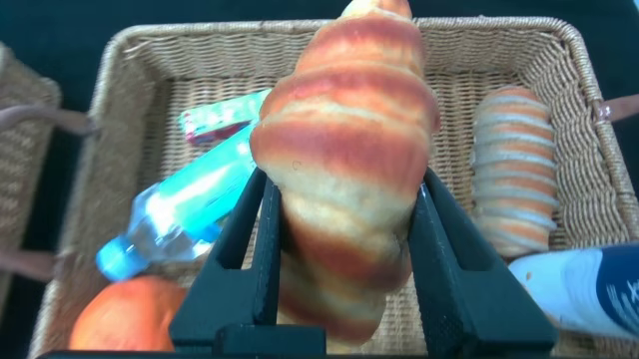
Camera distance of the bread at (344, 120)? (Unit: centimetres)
8.8 cm
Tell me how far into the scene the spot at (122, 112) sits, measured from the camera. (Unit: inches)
11.1 in
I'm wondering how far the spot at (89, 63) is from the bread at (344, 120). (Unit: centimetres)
38.4 cm
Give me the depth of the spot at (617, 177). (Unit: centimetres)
22.8 cm
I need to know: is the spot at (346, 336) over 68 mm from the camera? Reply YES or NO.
YES
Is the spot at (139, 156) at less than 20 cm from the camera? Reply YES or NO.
NO
